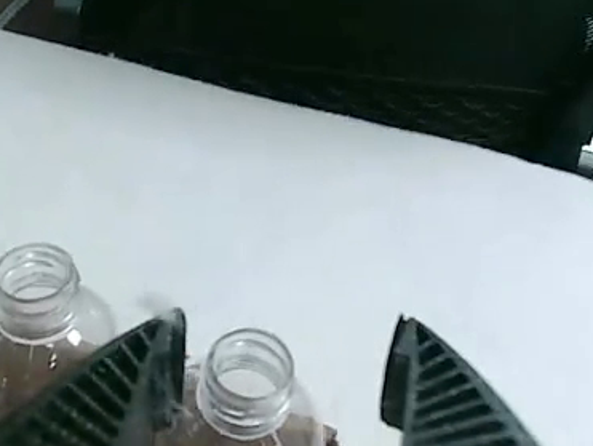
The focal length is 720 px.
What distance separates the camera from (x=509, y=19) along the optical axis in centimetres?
53.7

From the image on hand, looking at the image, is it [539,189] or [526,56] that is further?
[526,56]

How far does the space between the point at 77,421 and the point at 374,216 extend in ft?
0.872

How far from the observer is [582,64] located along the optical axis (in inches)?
22.78

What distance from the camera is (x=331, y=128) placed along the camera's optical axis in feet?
1.311

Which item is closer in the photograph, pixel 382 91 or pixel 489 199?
pixel 489 199

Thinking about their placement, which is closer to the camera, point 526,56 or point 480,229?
point 480,229

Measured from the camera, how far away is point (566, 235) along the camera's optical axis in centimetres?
36.6

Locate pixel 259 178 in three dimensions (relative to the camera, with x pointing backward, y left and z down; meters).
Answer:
(-0.363, 0.019, -0.023)

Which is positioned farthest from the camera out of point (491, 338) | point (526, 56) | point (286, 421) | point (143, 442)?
point (526, 56)

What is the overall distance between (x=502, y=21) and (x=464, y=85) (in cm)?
7.0

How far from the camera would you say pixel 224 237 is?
1.083 ft

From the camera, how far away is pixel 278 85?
62.2 centimetres

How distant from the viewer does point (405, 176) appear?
14.95 inches

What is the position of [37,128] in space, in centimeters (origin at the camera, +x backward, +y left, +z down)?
(-36.5, 13.4, -4.9)

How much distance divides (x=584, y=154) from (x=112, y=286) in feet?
1.548

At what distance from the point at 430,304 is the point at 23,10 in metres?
1.253

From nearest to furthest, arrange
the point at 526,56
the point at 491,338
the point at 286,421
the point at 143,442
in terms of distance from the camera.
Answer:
the point at 143,442, the point at 286,421, the point at 491,338, the point at 526,56

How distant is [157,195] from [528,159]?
40.6cm

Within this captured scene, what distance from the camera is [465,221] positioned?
0.363 metres

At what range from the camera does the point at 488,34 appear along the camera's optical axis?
55.2cm

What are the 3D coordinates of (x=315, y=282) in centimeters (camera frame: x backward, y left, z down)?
(-32.0, -0.8, 2.6)

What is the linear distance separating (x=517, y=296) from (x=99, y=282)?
0.185 metres
